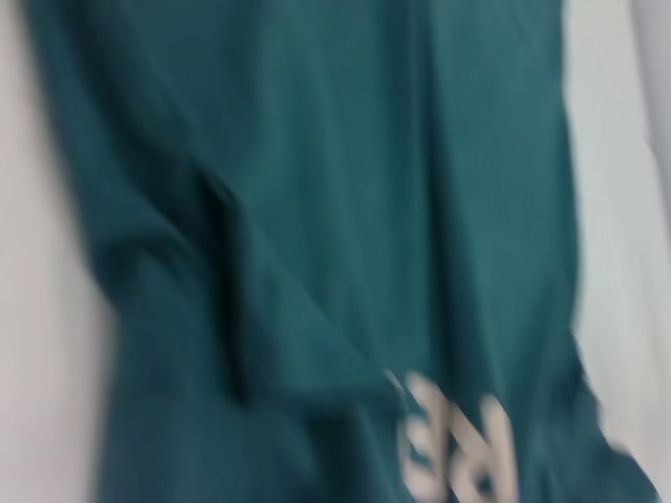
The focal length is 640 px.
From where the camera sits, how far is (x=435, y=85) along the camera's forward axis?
1.204 feet

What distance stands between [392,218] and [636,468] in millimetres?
286

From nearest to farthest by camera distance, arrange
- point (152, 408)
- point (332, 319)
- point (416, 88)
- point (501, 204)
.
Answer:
point (152, 408) → point (332, 319) → point (416, 88) → point (501, 204)

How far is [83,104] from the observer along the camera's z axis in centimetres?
20.1

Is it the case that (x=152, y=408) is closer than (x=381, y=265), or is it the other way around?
(x=152, y=408)

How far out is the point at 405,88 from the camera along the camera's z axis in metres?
0.349

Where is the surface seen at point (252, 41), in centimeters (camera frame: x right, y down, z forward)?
(-3.1, -8.9, 26.5)

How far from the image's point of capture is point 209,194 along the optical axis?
0.220m

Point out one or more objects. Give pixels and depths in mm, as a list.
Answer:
- shirt [346,190]: 292 mm

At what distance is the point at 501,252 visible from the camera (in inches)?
16.50

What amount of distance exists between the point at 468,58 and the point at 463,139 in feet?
0.218

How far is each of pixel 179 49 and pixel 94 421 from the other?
131mm

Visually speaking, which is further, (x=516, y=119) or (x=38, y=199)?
(x=516, y=119)

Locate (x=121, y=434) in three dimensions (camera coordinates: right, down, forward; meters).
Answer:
(-0.059, 0.051, 0.184)

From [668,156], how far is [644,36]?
0.173 m

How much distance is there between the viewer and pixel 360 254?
0.288 meters

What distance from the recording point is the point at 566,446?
396 millimetres

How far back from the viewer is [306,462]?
0.235 metres
